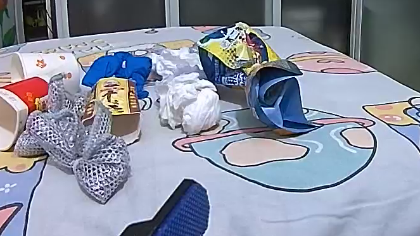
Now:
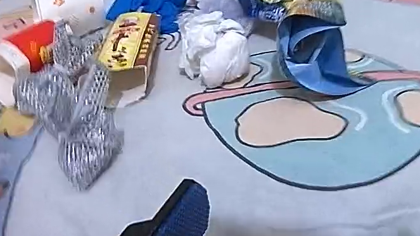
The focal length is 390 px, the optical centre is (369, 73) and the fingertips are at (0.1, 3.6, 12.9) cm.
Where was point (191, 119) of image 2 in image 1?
[183, 153]
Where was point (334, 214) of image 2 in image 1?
[311, 208]
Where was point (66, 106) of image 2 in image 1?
[81, 138]
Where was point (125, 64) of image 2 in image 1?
[122, 111]
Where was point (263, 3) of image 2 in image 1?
[226, 69]
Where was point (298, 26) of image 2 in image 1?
[265, 77]
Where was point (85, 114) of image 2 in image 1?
[101, 143]
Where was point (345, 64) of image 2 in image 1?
[302, 107]
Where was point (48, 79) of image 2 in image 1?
[59, 117]
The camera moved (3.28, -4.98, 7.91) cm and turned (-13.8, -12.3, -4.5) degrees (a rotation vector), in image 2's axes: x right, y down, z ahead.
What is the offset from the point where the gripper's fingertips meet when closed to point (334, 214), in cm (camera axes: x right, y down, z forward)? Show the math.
Same point in image 1: (311, 208)
Lens distortion: small
With the camera's turn undone = (311, 208) rotated by (13.8, 12.3, 4.5) degrees = (390, 107)
Shift in y = 107 - 214 = -107 px
Pixels from centre = 107 - 73 = 34 px
Depth = (focal length * move down - pixels from centre * move ahead) / shift = (390 * (-4.98) - 34 * 7.91) / (-107) = (-1942.2 - 268.94) / (-107) = -2211.14 / (-107) = 20.7 cm
Right of the camera ~ -1.9 cm
Down from the camera ~ 7.9 cm
From the fingertips = (right, down, depth) - fingertips = (-1.9, 7.9, 20.7) - (0.1, 3.6, 12.9) = (-2.0, 4.3, 7.8) cm
Between the fingers? no
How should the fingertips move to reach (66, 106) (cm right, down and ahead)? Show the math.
Same point in image 1: (81, 138)
Lens distortion: large, but it mostly cancels out here
With the camera's turn undone = (81, 138) rotated by (13.8, 12.3, 4.5) degrees = (195, 24)
Shift in x = 195 - 66 = 129 px
Pixels from centre = 195 - 369 = -174 px
Depth = (focal length * move right - pixels from centre * move ahead) / shift = (390 * 3.28 - (-174) * 7.91) / 129 = (1279.2 - (-1376.34)) / 129 = 2655.54 / 129 = 20.6 cm
Right of the camera ~ -20.5 cm
Down from the camera ~ 2.3 cm
From the fingertips = (right, down, depth) - fingertips = (-20.5, 2.3, 20.6) - (0.1, 3.6, 12.9) = (-20.6, -1.3, 7.7) cm
Between the fingers? no
